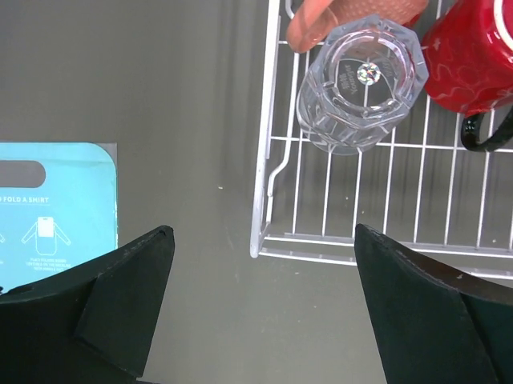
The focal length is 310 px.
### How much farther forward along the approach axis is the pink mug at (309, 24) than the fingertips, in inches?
5.4 in.

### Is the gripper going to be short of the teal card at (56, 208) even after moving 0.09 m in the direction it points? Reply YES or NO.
YES.

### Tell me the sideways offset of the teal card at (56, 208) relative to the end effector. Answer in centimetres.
Left: 23.3 cm.

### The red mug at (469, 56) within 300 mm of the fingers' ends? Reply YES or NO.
YES.

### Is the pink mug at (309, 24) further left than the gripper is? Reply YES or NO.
NO.

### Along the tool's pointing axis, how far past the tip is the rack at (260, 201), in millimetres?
38 mm.

